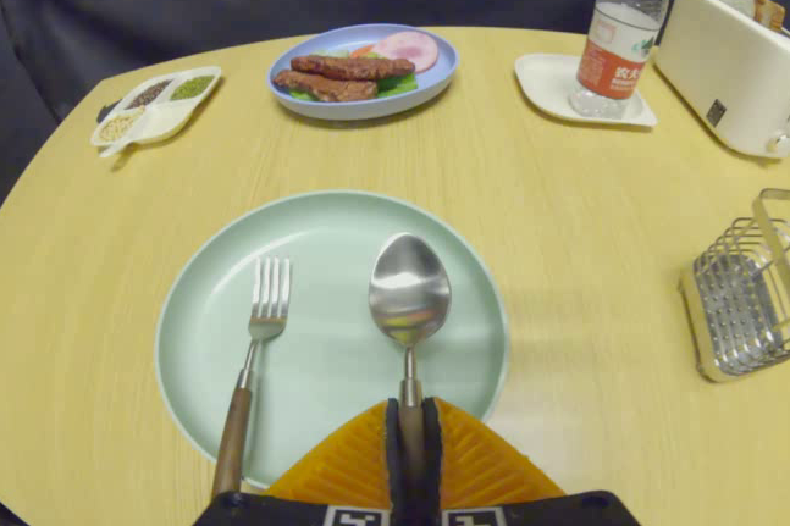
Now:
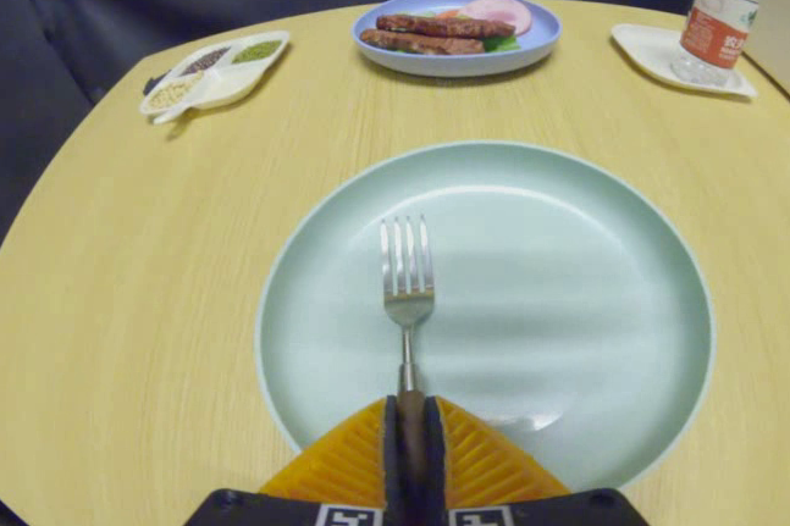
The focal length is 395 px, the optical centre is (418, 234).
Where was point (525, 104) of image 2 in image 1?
[406, 144]
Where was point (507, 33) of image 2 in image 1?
[405, 73]
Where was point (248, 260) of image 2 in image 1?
[164, 283]
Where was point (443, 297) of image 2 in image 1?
[294, 322]
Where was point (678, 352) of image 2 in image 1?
[487, 378]
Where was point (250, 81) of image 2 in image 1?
[182, 118]
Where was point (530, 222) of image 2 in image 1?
[374, 260]
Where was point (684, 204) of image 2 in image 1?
[536, 241]
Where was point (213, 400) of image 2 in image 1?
[136, 391]
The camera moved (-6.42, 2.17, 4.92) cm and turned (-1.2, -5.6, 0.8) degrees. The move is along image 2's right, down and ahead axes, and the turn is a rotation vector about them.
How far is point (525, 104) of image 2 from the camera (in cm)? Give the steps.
In image 1: (406, 144)
Lens distortion: too large to triangulate
Estimated depth ≈ 29.0 cm
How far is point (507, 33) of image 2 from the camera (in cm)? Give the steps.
In image 1: (405, 73)
Lens distortion: too large to triangulate
Estimated depth ≈ 33.0 cm
